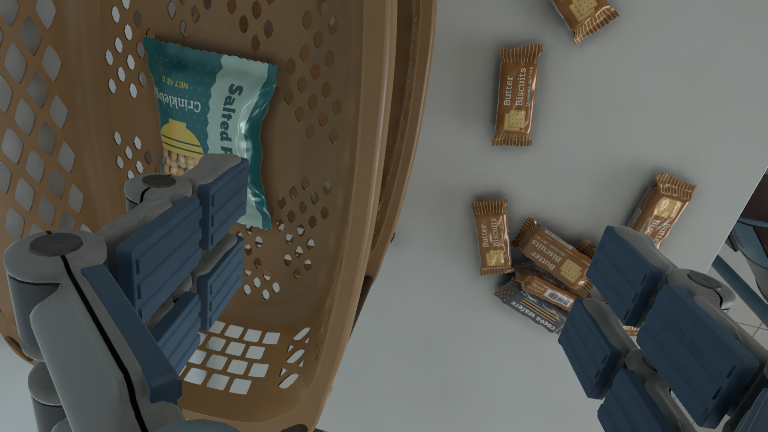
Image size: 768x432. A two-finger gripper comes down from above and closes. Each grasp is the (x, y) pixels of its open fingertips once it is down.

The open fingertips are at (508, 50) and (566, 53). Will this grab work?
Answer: No

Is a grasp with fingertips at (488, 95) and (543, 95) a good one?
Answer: Yes

